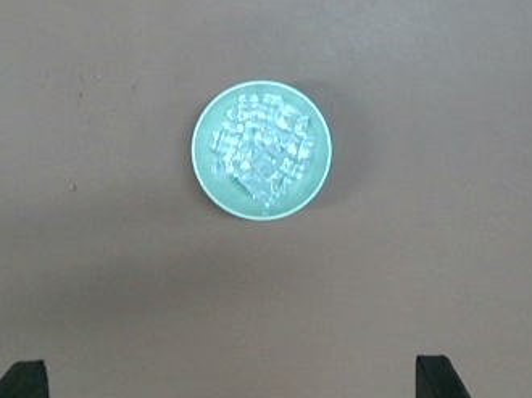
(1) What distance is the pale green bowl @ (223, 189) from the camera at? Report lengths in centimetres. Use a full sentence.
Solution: The distance between the lens and the pale green bowl @ (223, 189) is 62 cm.
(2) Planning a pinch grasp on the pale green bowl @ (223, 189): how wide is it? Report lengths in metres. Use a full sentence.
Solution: The true width of the pale green bowl @ (223, 189) is 0.14 m.
